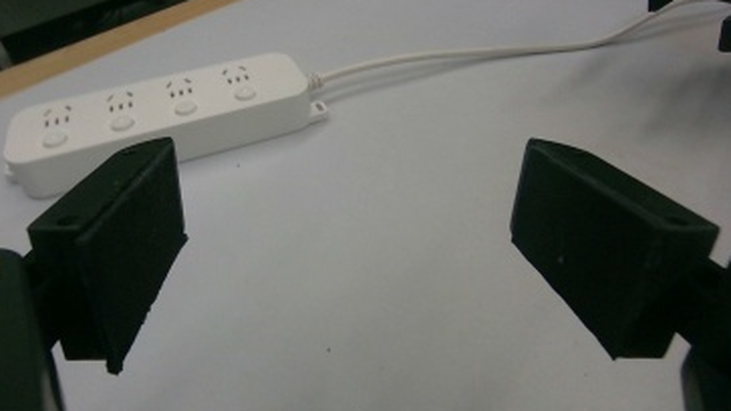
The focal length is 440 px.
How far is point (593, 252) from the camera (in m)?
0.08
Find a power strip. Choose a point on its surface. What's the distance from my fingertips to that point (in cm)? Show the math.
Where the fingertips would meet: pixel (337, 164), depth ~ 10.8 cm
Power strip: pixel (222, 107), depth ~ 29.9 cm
Ahead = object depth - fingertip depth = 29.9 - 10.8 = 19.1 cm
Right of the fingertips ~ -7.0 cm
Down from the fingertips ~ -4.7 cm
Total distance = sqrt(ahead**2 + right**2 + down**2) = sqrt(19.1**2 + (-7.0)**2 + (-4.7)**2) = 20.9 cm
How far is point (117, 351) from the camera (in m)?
0.08
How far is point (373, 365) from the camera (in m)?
0.20
